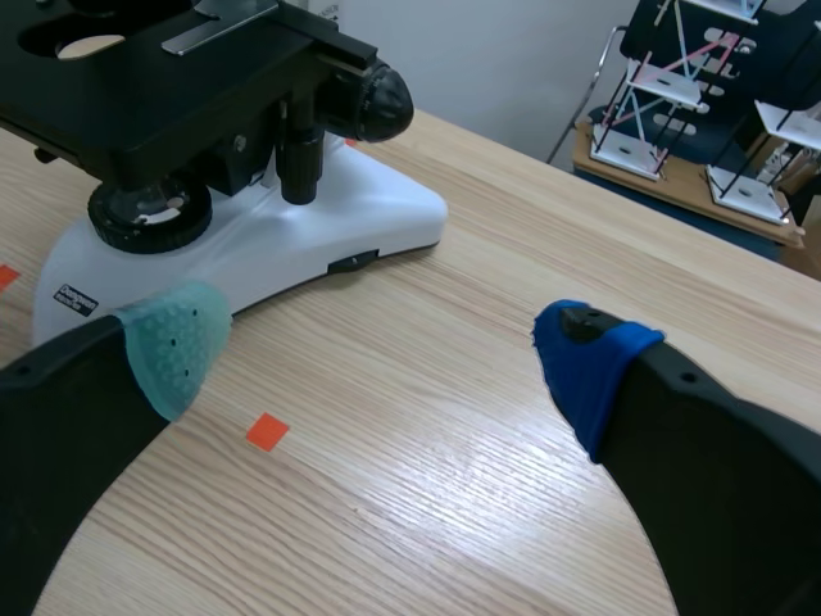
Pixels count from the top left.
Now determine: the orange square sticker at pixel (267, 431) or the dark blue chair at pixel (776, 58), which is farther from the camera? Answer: The dark blue chair.
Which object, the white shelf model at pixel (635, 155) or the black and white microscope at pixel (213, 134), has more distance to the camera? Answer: The white shelf model.
